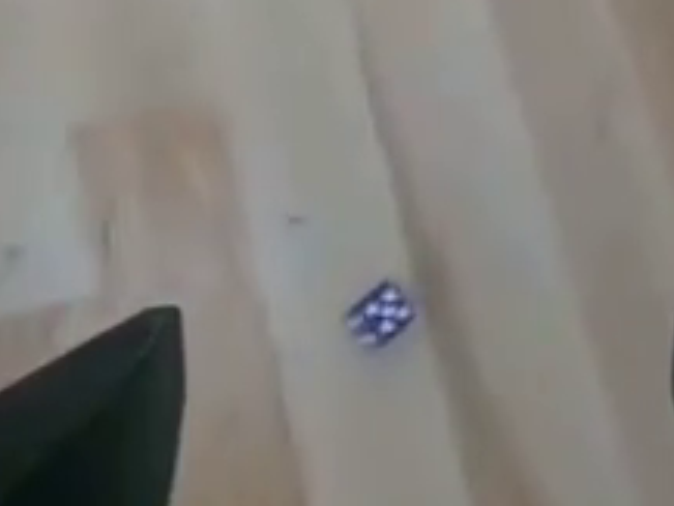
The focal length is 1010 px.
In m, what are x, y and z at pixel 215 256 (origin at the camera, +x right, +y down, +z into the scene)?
(-0.033, 0.000, 0.277)

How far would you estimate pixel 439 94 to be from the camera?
0.30 metres

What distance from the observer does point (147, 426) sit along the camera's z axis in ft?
0.30

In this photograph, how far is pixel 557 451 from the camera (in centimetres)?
29.0

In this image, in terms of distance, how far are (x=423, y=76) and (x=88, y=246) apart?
0.11 m

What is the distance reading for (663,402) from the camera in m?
0.30

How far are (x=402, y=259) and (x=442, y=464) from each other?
5.8cm

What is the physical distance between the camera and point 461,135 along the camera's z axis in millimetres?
300

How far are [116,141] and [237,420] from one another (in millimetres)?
83

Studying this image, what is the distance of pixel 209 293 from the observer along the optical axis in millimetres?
276

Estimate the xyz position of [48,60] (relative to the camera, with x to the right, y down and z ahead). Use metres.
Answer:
(-0.080, -0.054, 0.277)

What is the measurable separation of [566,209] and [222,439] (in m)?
0.12

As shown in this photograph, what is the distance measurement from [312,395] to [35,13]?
13.1 cm

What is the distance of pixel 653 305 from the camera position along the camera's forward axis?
30.5 centimetres

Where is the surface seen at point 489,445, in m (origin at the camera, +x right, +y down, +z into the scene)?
(0.042, 0.053, 0.285)

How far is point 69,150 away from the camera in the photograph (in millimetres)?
274

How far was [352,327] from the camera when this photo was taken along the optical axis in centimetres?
28.2

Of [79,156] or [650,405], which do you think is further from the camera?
[650,405]

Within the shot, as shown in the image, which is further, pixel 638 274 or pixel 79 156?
pixel 638 274

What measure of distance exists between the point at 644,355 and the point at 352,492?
97mm
